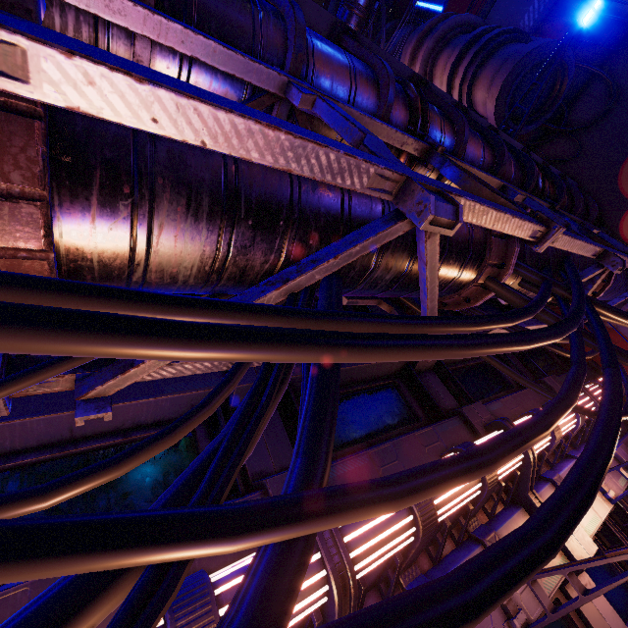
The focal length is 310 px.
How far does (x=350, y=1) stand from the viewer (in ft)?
93.6

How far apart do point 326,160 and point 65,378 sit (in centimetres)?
227

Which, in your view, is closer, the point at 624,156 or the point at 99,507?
the point at 99,507

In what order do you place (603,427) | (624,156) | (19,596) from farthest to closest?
(624,156), (19,596), (603,427)

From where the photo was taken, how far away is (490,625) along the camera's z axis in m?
4.34

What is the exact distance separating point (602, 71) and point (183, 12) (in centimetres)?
1487

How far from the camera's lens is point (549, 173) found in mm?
8641

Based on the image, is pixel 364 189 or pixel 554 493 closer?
pixel 554 493

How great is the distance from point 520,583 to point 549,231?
3830mm

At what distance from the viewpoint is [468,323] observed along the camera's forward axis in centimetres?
228

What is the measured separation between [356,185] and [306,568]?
2.00m

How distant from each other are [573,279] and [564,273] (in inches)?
44.1

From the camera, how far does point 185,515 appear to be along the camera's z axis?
2.96ft

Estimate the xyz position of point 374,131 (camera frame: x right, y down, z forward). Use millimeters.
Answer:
(813, -2452, 4230)

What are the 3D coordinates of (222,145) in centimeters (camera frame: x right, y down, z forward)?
(-44, -81, 151)

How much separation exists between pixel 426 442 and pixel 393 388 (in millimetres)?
1929

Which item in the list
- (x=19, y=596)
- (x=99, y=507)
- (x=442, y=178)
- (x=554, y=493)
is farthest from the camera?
(x=442, y=178)

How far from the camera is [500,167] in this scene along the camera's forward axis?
6.42 m

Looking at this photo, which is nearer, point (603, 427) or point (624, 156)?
point (603, 427)

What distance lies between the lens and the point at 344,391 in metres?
7.02

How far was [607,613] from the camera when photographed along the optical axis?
571 cm

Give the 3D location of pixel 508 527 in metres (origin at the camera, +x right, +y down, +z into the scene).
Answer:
(3.71, 4.06, 5.98)

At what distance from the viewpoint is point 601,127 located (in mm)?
11461
